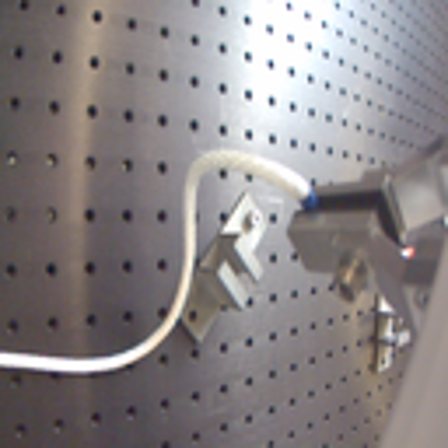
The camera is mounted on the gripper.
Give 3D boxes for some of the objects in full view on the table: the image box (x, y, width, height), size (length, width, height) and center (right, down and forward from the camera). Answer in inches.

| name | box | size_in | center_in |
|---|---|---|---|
| silver metal bracket | [182, 192, 84, 151] | [3.4, 1.2, 1.1] | [0.2, 0.9, 10.1] |

